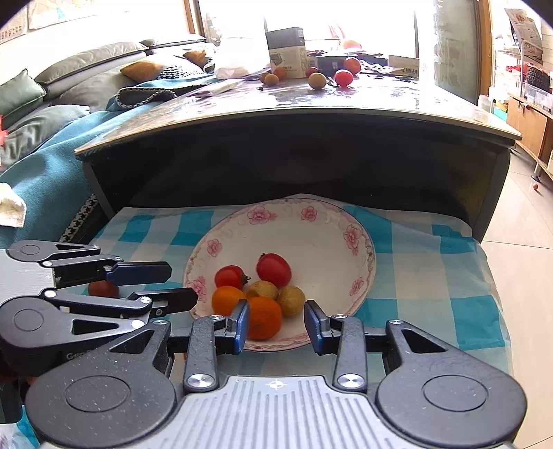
**Question:** Figure out the depth difference between the spot at (109, 194) and the closer spot at (228, 294)
a. 347 millimeters
b. 185 millimeters
c. 651 millimeters
d. 1221 millimeters
**Answer:** b.

**Question:** Taking depth into account, what's the distance between the spot at (468, 320) and the spot at (368, 41)?
a. 2825 millimeters
b. 4279 millimeters
**Answer:** a.

**Question:** Which one is less deep in the scene, the spot at (368, 41) or the spot at (468, 320)?
a. the spot at (468, 320)
b. the spot at (368, 41)
**Answer:** a.

**Question:** Which is the closer of the two, the spot at (377, 82) or the spot at (223, 112)?
a. the spot at (377, 82)
b. the spot at (223, 112)
**Answer:** b.

**Question:** Distance, the spot at (304, 350) to the spot at (377, 82)?
a. 427 millimeters
b. 200 millimeters
**Answer:** a.

**Question:** Checking: how far is the spot at (304, 350) from my camera right now?
a. 327 millimeters
b. 194 millimeters
**Answer:** b.

**Question:** The spot at (223, 112) and the spot at (109, 194): distance?
a. 155 millimeters
b. 294 millimeters
**Answer:** b.

